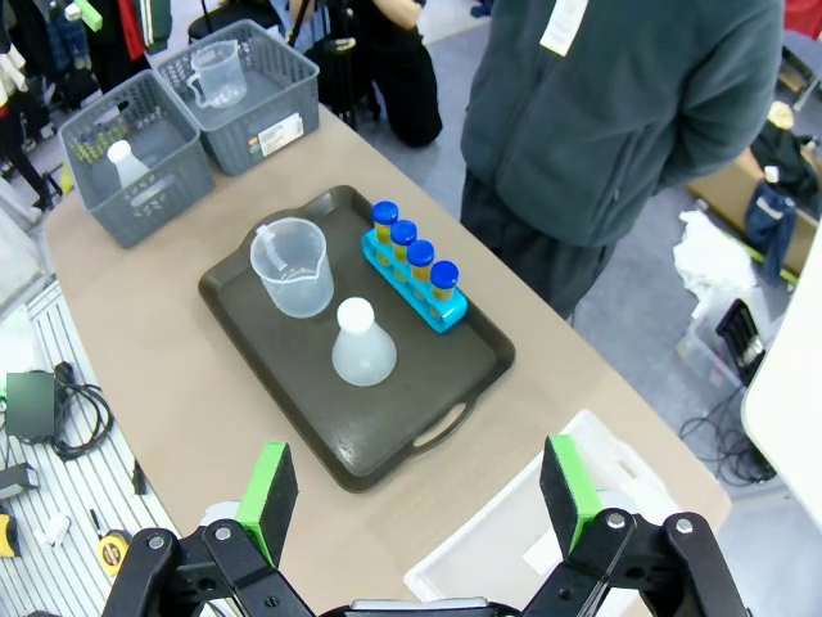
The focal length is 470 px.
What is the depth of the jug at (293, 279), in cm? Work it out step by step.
True size ~ 13.6 cm
Endpoints: (282, 218), (300, 318)
Size in the image = sqrt((300 - 282)**2 + (318 - 218)**2) = 102 px
Distance from the camera = focal length * true size / size in the image = 470 * 13.6 / 102 = 62.7 cm
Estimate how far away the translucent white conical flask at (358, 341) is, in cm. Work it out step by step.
True size ~ 7.3 cm
Endpoints: (335, 341), (393, 341)
Size in the image = 393 - 335 = 58 px
Distance from the camera = focal length * true size / size in the image = 470 * 7.3 / 58 = 59.2 cm
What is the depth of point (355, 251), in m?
0.69
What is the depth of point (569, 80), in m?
0.54
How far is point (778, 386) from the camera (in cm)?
61.3
